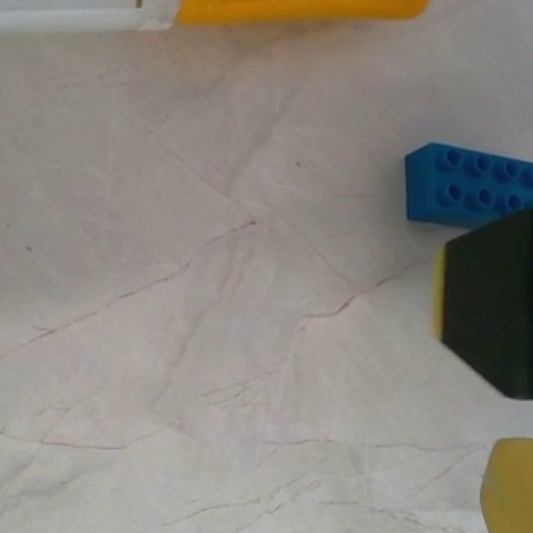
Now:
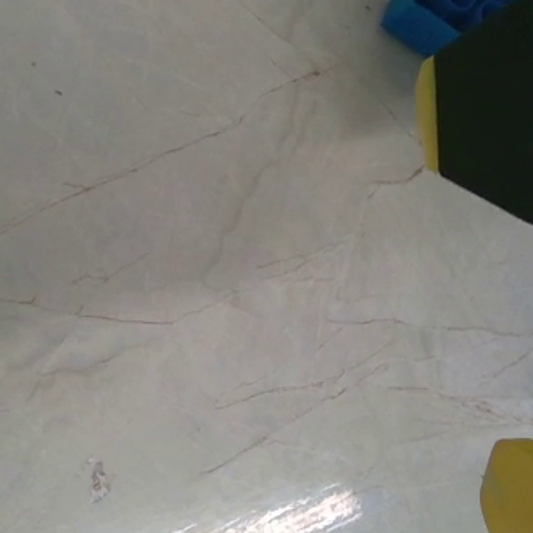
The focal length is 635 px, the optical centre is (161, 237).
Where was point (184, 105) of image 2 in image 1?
[137, 255]
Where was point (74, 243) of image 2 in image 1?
[40, 379]
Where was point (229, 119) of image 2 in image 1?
[176, 266]
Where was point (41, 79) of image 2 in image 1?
[14, 238]
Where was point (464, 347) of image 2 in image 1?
[391, 462]
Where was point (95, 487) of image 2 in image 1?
out of view
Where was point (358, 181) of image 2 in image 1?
[291, 315]
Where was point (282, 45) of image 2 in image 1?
[223, 200]
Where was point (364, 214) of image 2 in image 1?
[297, 345]
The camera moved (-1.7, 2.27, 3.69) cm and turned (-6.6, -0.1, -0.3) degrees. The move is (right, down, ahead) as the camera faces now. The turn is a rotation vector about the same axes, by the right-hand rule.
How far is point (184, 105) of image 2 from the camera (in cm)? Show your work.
In image 1: (137, 255)
Lens distortion: small
Without the rotation = (137, 255) rotated by (6.6, 0.1, 0.3) degrees = (138, 182)
Parallax in y = 182 - 105 = 77 px
Pixels from centre = 182 - 237 = -55 px
Depth = (focal length · move down - pixels from centre · move ahead) / parallax = (635 · 2.27 - (-55) · 3.69) / 77 = (1441.45 - (-202.95)) / 77 = 1644.4 / 77 = 21.4 cm
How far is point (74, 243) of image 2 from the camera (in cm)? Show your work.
In image 1: (40, 379)
Lens distortion: small
Without the rotation = (40, 379) rotated by (6.6, 0.1, 0.3) degrees = (43, 303)
Parallax in y = 303 - 243 = 60 px
Pixels from centre = 303 - 237 = 66 px
Depth = (focal length · move down - pixels from centre · move ahead) / parallax = (635 · 2.27 - 66 · 3.69) / 60 = (1441.45 - 243.54) / 60 = 1197.91 / 60 = 20.0 cm
